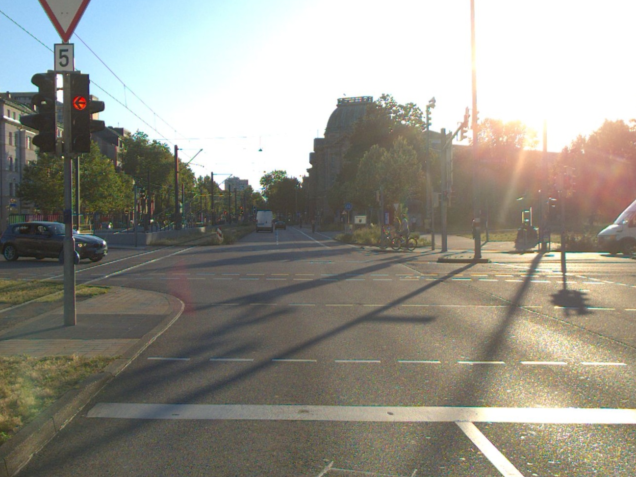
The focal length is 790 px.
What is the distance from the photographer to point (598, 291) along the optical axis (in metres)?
18.4

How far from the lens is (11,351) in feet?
30.3

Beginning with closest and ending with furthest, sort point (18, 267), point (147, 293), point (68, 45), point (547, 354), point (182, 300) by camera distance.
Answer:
1. point (547, 354)
2. point (68, 45)
3. point (182, 300)
4. point (147, 293)
5. point (18, 267)

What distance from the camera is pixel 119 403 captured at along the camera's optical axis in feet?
21.6

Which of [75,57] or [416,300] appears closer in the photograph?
[75,57]

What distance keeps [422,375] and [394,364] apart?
59 cm

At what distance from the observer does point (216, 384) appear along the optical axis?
7576 mm

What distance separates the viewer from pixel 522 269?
2509 cm

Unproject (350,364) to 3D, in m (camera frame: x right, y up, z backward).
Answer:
(0.35, -1.30, -8.61)

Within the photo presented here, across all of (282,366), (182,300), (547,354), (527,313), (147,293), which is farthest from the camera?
(147,293)

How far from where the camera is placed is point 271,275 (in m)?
22.3

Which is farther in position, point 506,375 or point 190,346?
point 190,346

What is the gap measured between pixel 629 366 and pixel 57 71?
8395mm

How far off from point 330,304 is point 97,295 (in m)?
4.84

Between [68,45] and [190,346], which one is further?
[68,45]

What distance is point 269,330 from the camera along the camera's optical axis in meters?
11.2

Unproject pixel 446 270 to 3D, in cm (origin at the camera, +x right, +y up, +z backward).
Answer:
(394, -94, -2438)

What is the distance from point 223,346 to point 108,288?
8.73m

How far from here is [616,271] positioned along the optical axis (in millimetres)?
24455

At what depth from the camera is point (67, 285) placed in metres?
18.9

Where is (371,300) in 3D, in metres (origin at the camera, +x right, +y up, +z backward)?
(1.06, -1.16, -15.70)

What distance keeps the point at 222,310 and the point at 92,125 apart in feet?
13.0

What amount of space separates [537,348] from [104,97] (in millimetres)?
6796
